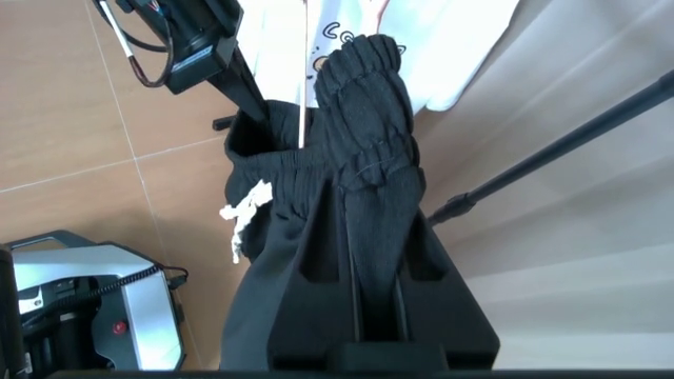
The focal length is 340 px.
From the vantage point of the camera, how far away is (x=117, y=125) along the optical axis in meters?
1.298

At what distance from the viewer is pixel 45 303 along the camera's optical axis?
83.4cm

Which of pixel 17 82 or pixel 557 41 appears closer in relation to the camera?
pixel 557 41

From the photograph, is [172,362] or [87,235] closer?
[172,362]

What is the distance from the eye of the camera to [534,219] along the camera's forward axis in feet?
2.752

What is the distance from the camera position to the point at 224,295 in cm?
120.1

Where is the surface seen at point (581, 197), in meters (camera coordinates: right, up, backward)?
(0.527, -0.013, -0.713)

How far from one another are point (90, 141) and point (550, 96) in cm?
146.1

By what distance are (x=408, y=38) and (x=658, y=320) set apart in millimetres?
754

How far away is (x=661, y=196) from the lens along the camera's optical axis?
1.937 feet

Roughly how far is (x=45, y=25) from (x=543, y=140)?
5.986 feet

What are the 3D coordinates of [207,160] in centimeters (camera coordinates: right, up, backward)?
(-51.2, 12.4, -136.3)

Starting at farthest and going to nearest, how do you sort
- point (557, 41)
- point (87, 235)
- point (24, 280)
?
point (87, 235), point (24, 280), point (557, 41)

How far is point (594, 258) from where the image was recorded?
0.744 meters

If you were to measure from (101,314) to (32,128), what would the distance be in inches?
31.34

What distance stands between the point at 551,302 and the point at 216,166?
1.223 meters

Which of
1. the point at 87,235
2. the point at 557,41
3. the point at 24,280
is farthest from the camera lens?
the point at 87,235

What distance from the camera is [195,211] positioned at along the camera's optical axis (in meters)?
1.275

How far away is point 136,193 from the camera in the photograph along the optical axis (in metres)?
1.230

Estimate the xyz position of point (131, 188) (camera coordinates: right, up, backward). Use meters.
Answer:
(-0.746, 0.008, -1.229)

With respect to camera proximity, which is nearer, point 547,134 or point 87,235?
point 547,134

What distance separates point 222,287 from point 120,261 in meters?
0.391

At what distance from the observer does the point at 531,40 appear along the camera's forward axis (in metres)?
0.666
